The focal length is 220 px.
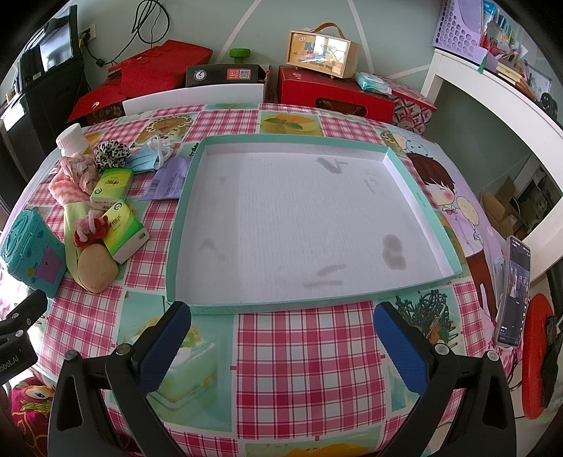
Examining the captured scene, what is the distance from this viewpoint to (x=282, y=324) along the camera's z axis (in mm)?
169

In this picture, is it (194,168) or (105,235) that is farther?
(194,168)

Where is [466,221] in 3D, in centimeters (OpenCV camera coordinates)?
(30.0, -3.2, 25.2)

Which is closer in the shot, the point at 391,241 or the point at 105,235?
the point at 105,235

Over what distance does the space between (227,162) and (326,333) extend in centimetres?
24.1

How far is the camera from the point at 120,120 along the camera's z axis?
1.182 ft

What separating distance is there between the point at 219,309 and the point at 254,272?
4.9 centimetres

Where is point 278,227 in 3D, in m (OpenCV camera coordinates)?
(-0.002, -0.014, 0.220)

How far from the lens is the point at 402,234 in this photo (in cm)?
23.1

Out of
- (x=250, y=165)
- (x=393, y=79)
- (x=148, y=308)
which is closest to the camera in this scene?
(x=148, y=308)

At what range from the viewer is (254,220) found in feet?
0.73

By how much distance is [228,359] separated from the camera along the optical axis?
0.488 ft

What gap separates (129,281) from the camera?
17.6cm

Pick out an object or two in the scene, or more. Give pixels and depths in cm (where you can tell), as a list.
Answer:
- empty teal-rimmed tray [419,207]: 24.5 cm
- phone [512,292]

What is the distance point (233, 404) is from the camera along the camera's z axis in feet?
0.42

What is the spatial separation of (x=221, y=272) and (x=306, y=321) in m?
0.09

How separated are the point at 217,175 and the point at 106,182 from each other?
156mm

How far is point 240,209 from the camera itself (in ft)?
0.75
